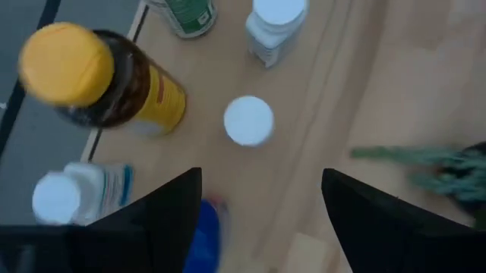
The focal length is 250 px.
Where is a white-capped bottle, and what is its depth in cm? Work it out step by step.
Location: (248, 120)
Endpoints: (223, 121), (274, 121)
Span in pixels = 274 − 223 = 51 px
Physical span ≈ 3.8 cm
Depth = focal length × physical span ÷ span in pixels = 250 × 3.8 ÷ 51 = 18.6 cm
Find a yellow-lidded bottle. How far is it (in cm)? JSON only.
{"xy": [99, 76], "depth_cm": 13.6}
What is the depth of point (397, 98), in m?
0.296
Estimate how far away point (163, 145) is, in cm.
26.4
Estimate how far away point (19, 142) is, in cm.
116.3
